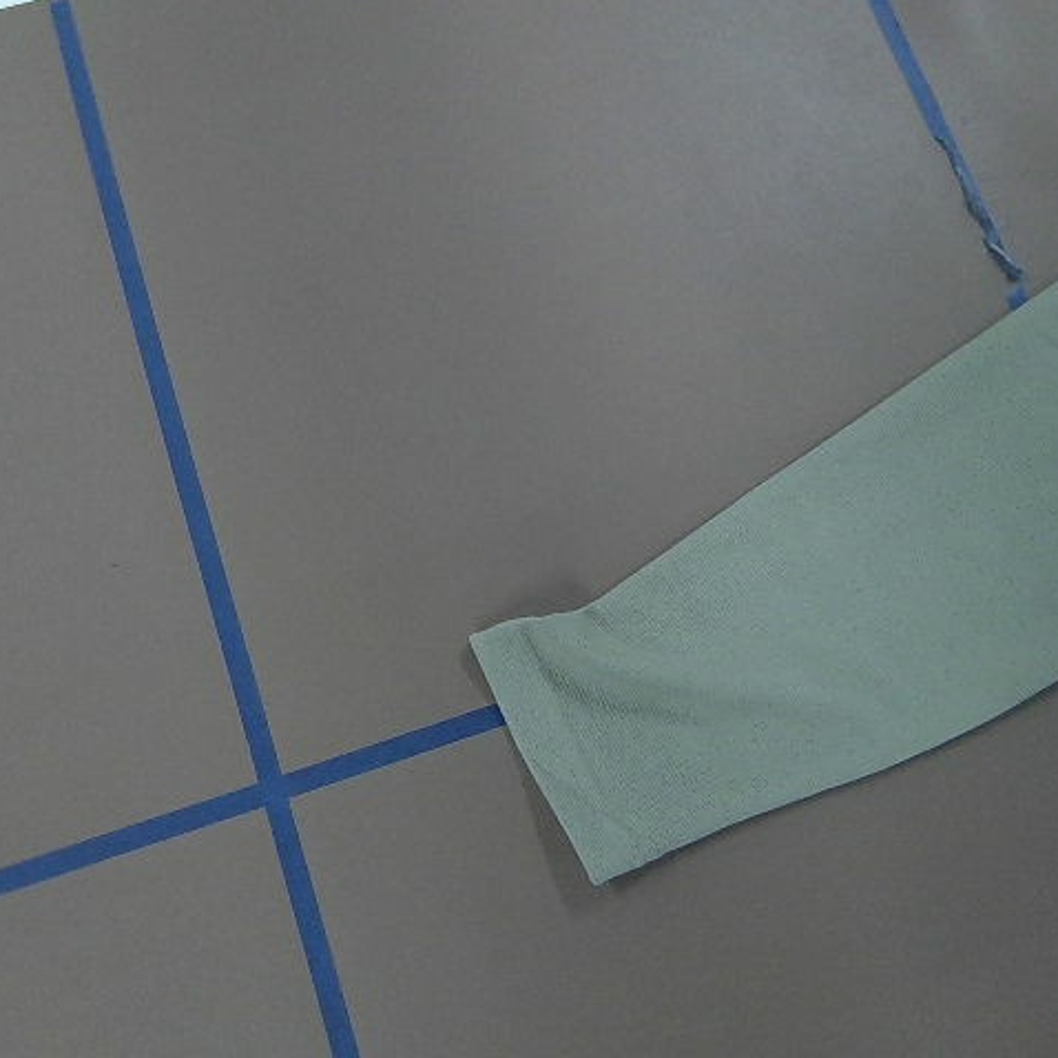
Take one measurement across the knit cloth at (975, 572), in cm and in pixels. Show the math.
Real size ≈ 14.6 cm
Edge pixels: (861, 417), (1055, 681)
Size in pixels = √((1055 - 861)² + (681 - 417)²) = 328 px
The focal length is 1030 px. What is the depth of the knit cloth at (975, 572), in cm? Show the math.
Distance = focal length × real size / size in pixels = 1030 × 14.6 / 328 = 45.8 cm
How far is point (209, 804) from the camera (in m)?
0.424
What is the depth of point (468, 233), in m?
0.488
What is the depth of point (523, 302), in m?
0.482
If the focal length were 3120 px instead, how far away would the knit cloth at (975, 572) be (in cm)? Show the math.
Distance = focal length × real size / size in pixels = 3120 × 14.6 / 328 = 138.9 cm
